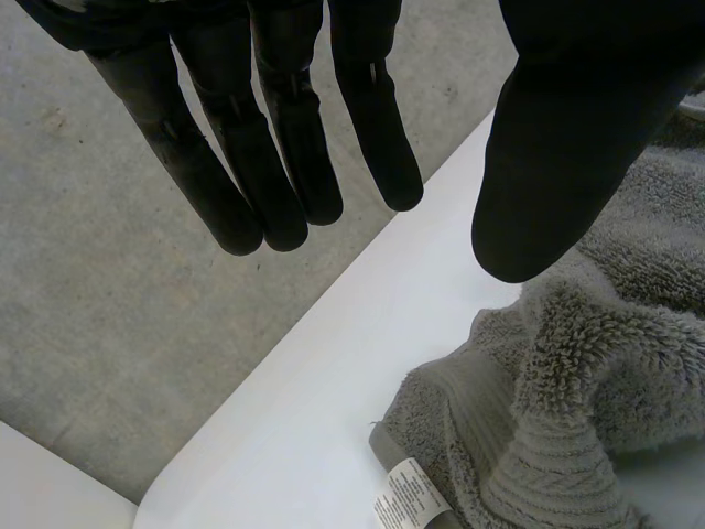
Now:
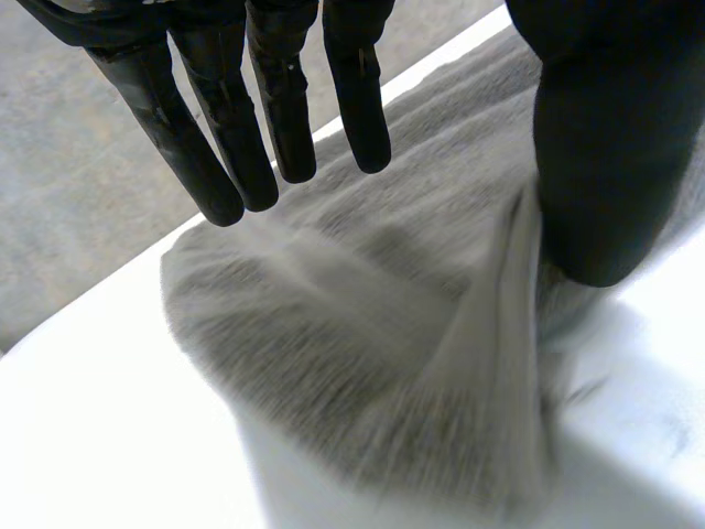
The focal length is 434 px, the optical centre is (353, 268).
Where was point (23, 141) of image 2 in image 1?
[128, 326]
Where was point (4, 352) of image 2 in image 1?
[137, 504]
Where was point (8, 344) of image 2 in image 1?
[139, 495]
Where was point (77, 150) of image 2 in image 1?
[169, 322]
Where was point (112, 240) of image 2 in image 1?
[207, 388]
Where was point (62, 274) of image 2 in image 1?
[171, 426]
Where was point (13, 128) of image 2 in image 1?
[120, 318]
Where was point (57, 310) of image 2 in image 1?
[172, 456]
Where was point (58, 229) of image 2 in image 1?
[163, 389]
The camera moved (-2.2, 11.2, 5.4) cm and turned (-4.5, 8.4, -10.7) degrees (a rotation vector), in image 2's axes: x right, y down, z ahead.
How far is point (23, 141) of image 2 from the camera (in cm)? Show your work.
Match in image 1: (128, 326)
Lens distortion: small
With the camera's turn undone = (128, 326) rotated by (4.5, -8.4, 10.7) degrees = (37, 243)
Disparity in y = 243 - 141 = 102 px
Pixels from centre = 243 - 268 = -25 px
Depth = (focal length * move down - pixels from centre * move ahead) / disparity = (434 * 11.2 - (-25) * 5.4) / 102 = (4860.8 - (-135)) / 102 = 4995.8 / 102 = 49.0 cm
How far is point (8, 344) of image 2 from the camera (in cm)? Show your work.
Match in image 1: (139, 495)
Lens distortion: small
With the camera's turn undone = (139, 495) rotated by (4.5, -8.4, 10.7) degrees = (24, 421)
Disparity in y = 421 - 344 = 77 px
Pixels from centre = 421 - 268 = 153 px
Depth = (focal length * move down - pixels from centre * move ahead) / disparity = (434 * 11.2 - 153 * 5.4) / 77 = (4860.8 - 826.2) / 77 = 4034.6 / 77 = 52.4 cm
